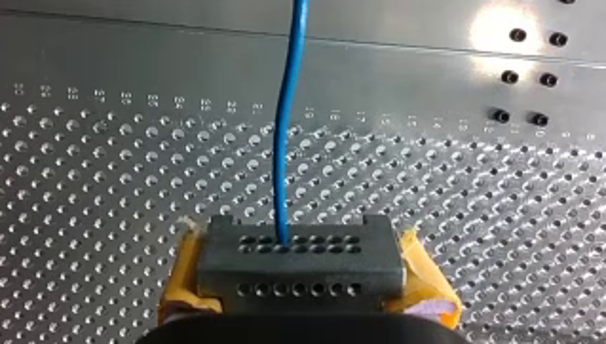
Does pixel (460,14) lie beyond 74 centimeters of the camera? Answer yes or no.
No
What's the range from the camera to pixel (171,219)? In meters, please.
0.463 meters
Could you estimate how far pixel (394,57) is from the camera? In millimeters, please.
428 millimeters
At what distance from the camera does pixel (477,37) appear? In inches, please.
16.8 inches
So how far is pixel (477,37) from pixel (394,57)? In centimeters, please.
6.2 centimeters
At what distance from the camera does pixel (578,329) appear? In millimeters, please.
505 millimeters
